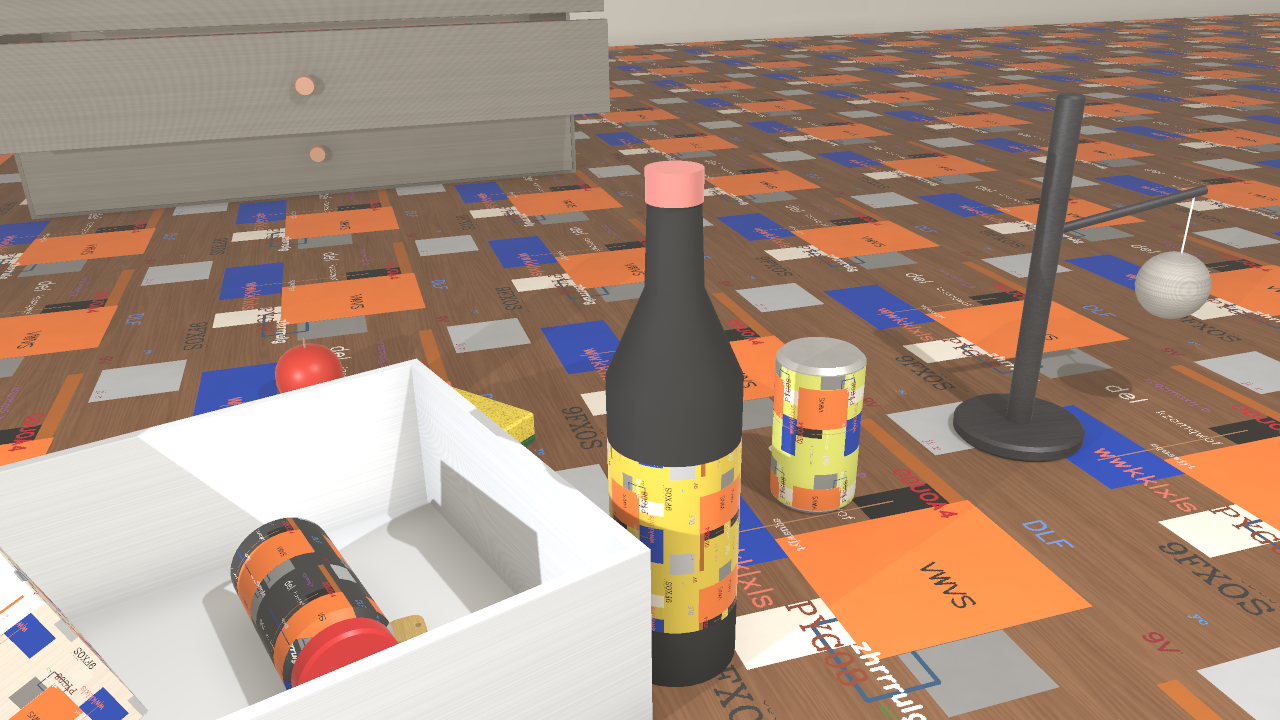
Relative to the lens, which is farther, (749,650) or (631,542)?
(749,650)

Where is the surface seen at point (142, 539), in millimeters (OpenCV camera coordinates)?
(-329, 119, 641)

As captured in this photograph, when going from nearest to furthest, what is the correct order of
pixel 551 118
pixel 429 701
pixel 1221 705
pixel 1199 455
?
pixel 429 701, pixel 1221 705, pixel 1199 455, pixel 551 118

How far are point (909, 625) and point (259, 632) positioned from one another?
1.310 ft

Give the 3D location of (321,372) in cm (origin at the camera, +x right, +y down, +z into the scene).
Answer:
(-29.4, 1.2, 89.5)

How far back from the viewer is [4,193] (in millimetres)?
1700

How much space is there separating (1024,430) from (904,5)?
355.9cm

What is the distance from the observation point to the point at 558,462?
0.818m

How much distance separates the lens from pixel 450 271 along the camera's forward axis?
4.195 feet

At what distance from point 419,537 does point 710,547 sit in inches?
10.54

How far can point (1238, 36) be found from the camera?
144.77 inches

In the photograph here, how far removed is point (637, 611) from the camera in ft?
1.663

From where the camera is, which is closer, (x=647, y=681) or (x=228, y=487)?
(x=647, y=681)

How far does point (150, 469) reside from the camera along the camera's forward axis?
0.629 meters

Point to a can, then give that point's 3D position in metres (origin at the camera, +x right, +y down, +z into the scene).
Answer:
(816, 423), at (0.128, 0.046, 0.706)

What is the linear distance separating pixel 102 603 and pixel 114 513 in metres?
0.065

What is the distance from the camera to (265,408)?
660 millimetres

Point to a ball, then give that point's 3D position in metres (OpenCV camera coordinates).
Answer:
[1173,285], at (0.435, -0.061, 0.792)

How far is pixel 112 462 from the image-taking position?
0.614 meters
